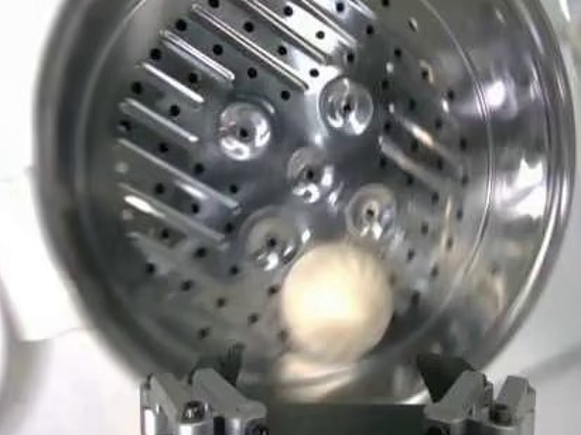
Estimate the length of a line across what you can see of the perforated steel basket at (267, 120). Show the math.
Real span ≈ 29.6 cm
Edges: (41, 194), (570, 194)
Span in the image = 570 − 41 = 529 px
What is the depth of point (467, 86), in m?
0.335
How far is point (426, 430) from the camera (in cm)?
15.3
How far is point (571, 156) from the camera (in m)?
0.286
